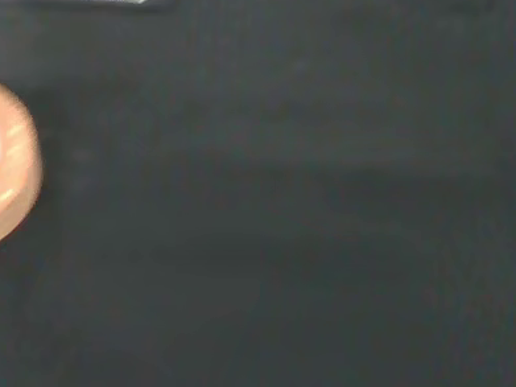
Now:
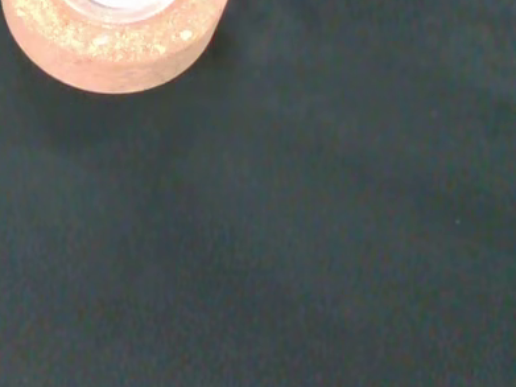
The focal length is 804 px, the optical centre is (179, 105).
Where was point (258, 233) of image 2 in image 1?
[108, 325]
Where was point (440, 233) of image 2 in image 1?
[246, 279]
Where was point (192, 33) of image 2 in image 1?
[12, 191]
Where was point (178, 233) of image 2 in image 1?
[46, 345]
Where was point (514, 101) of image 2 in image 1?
[277, 163]
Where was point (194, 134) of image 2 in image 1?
[41, 265]
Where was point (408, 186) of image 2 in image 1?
[214, 252]
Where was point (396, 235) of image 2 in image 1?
[214, 292]
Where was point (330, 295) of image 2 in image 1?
[175, 354]
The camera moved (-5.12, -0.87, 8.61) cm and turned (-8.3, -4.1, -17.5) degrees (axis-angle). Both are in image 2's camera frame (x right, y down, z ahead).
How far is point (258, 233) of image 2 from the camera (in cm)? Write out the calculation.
Same point in image 1: (108, 325)
Lens distortion: small
With the camera's turn undone = (108, 325) rotated by (8.3, 4.1, 17.5) degrees = (123, 183)
Disparity in x = 123 - 258 = -135 px
Pixels from centre = 123 - 179 = -56 px
Depth = (focal length * move right - pixels from centre * move ahead) / disparity = (804 * (-5.12) - (-56) * 8.61) / (-135) = (-4116.48 - (-482.16)) / (-135) = -3634.32 / (-135) = 26.9 cm
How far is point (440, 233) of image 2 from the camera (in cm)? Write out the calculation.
Same point in image 1: (246, 279)
Lens distortion: small
With the camera's turn undone = (246, 279) rotated by (8.3, 4.1, 17.5) degrees = (264, 183)
Disparity in x = 264 - 440 = -176 px
Pixels from centre = 264 - 179 = 85 px
Depth = (focal length * move right - pixels from centre * move ahead) / disparity = (804 * (-5.12) - 85 * 8.61) / (-176) = (-4116.48 - 731.85) / (-176) = -4848.33 / (-176) = 27.5 cm
